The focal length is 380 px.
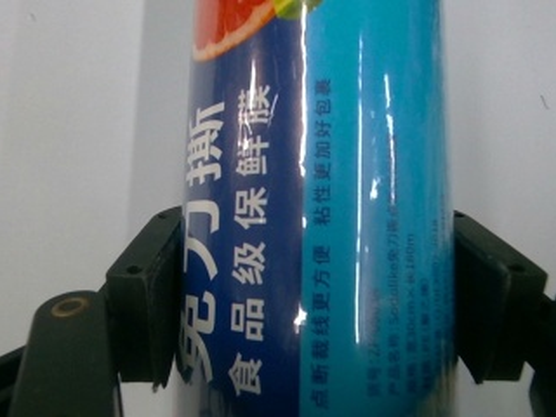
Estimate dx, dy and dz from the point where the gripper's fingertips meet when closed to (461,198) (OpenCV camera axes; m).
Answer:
(0.051, -0.010, 0.008)

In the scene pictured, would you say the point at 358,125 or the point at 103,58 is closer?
the point at 358,125

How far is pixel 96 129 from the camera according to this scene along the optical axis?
0.403 feet

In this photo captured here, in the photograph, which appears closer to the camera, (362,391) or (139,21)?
(362,391)

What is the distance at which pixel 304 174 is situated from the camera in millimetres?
64

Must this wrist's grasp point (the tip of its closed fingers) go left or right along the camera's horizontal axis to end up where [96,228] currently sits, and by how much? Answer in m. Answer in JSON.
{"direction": "left", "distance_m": 0.066}

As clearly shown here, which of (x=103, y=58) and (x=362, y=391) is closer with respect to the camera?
(x=362, y=391)

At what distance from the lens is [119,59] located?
0.125 m

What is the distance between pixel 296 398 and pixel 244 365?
0.40 inches

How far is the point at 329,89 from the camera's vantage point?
65mm

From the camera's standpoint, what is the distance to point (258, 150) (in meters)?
0.067

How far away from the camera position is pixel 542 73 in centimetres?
12.5

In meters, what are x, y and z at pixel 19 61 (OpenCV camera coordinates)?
(-0.089, -0.051, 0.126)

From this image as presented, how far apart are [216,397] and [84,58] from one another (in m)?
0.117

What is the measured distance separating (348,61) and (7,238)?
0.392 feet

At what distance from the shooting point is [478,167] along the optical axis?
0.122 meters

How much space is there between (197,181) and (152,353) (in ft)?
0.112

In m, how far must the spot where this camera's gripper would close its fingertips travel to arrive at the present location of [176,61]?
0.071

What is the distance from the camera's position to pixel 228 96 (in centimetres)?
7.1

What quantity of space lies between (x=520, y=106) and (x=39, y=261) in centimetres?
16.4

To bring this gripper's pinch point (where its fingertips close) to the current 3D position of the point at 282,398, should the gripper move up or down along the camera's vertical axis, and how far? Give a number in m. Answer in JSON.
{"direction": "down", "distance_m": 0.024}

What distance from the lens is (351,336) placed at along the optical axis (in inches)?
2.42

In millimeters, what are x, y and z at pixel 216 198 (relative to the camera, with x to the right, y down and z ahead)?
(-12, -2, 70)

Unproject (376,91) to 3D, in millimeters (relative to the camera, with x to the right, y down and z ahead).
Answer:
(17, -20, 65)
